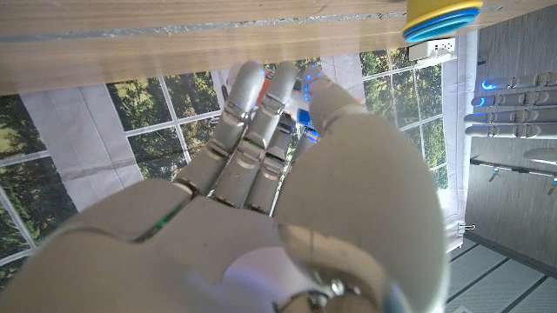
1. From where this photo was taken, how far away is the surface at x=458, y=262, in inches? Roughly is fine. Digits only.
70
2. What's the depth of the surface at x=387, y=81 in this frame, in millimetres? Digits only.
714
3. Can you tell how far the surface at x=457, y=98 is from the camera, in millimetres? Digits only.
812
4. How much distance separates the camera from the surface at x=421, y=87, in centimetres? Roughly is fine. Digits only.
78
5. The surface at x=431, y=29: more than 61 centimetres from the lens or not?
No
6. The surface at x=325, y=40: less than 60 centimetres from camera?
Yes
